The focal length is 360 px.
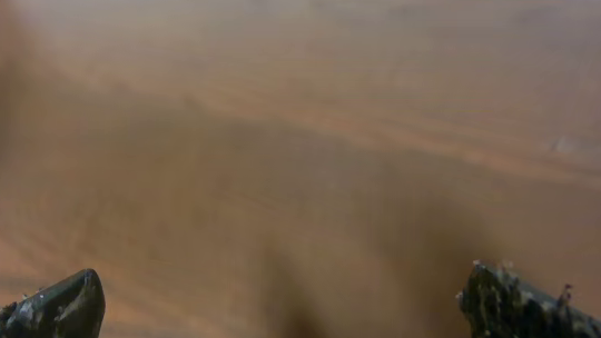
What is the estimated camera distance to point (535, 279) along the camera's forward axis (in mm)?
208

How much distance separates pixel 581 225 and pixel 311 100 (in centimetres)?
21.3

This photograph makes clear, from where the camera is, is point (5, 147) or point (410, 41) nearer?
point (5, 147)

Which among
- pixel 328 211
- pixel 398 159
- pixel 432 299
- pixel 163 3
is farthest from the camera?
pixel 163 3

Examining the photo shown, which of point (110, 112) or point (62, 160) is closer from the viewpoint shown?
point (62, 160)

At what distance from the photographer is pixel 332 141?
290 mm

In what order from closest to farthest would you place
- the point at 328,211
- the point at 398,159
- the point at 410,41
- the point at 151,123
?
the point at 328,211
the point at 398,159
the point at 151,123
the point at 410,41

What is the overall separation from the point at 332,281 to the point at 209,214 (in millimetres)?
94

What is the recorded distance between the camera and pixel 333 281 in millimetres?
208

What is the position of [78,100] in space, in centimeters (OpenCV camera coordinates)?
(-21.8, -6.7, 33.9)

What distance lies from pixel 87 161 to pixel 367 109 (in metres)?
0.238

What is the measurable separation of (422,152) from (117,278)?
228 millimetres

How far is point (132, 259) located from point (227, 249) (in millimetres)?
60

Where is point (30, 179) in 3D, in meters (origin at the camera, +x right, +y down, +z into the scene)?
(-0.211, 0.008, 0.267)

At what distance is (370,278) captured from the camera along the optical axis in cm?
20.9

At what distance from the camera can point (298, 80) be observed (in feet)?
1.154

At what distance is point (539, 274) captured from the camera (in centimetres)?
21.0

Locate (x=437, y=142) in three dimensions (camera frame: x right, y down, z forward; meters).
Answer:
(0.106, -0.020, 0.287)

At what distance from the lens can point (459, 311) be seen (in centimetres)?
19.6

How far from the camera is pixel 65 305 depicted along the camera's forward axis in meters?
0.078

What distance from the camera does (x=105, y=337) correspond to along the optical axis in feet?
0.610

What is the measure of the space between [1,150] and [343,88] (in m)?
0.306

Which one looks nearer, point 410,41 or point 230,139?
point 230,139
